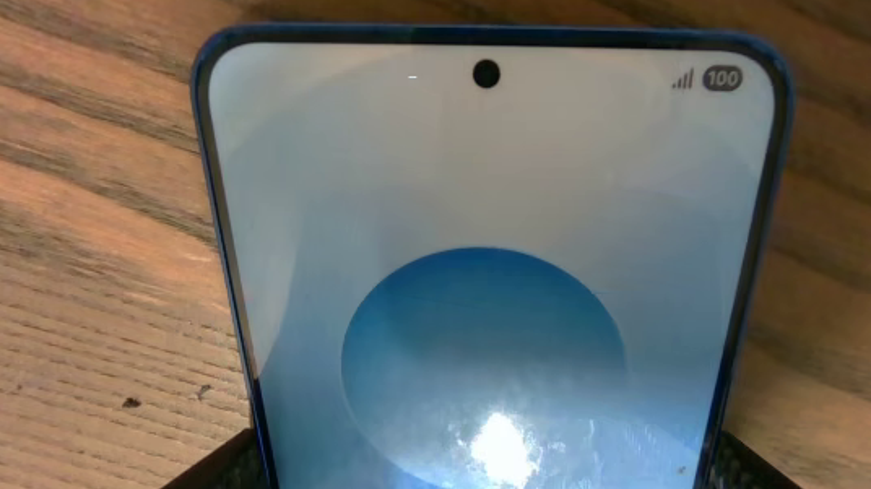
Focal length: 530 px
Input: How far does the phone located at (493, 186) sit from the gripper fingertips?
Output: The fingertips are 54 millimeters from the phone located at (493, 186).
